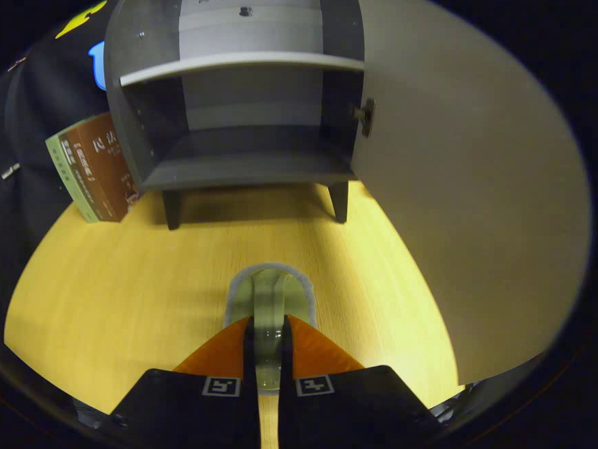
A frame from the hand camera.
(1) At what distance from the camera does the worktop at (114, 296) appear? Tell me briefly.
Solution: Roughly 278 millimetres from the viewpoint.
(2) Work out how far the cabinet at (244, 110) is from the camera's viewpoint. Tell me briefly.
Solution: Close to 517 millimetres.
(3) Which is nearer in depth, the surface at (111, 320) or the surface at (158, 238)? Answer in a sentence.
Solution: The surface at (111, 320) is closer to the camera.
